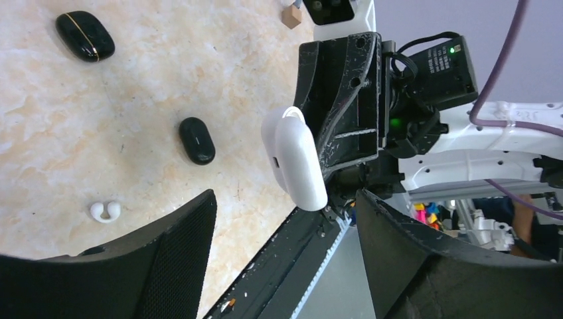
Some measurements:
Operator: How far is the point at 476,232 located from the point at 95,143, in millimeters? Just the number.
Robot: 1236
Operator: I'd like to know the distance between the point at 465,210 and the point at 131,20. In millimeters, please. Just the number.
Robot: 1415
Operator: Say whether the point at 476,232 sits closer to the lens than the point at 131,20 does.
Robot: no
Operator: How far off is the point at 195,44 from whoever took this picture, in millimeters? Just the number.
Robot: 435
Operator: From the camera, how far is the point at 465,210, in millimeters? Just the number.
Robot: 1276
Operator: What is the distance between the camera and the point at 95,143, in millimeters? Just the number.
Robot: 314
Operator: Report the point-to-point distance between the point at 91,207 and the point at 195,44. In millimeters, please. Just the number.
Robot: 272
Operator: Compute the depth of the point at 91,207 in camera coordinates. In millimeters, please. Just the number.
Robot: 296
